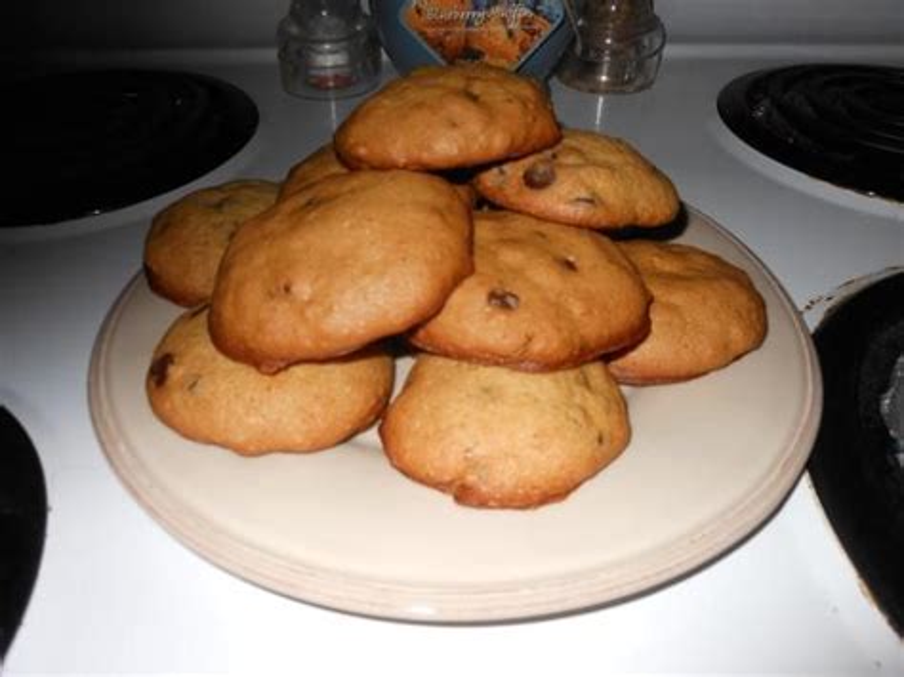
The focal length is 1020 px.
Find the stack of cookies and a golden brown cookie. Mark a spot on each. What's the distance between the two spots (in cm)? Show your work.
Stack of cookies: pixel (443, 294), depth ≈ 34.9 cm
Golden brown cookie: pixel (340, 267), depth ≈ 34.9 cm
Difference across the image ≈ 3.6 cm
Depth difference = 34.9 − 34.9 = 0.0 cm
Distance = √(difference across the image² + depth difference²) = √(3.6² + 0.0²) = 3.6 cm
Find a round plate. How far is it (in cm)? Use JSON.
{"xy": [468, 548], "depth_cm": 32.1}
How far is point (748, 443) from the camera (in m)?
0.353
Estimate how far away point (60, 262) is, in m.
0.482
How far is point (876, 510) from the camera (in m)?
0.346
